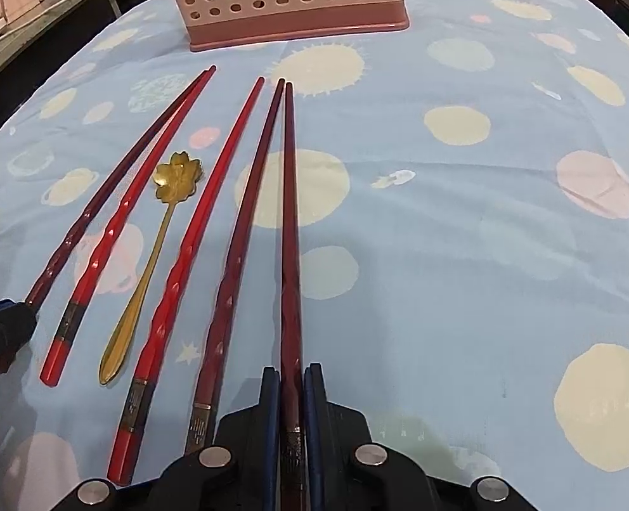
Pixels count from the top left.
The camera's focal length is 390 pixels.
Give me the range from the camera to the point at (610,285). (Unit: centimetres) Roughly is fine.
approx. 13cm
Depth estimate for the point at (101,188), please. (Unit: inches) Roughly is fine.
approx. 8in
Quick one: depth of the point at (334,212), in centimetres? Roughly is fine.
approx. 17cm
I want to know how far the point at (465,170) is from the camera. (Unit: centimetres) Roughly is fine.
approx. 17cm
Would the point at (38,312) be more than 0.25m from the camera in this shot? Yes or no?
no
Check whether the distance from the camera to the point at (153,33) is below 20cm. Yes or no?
no
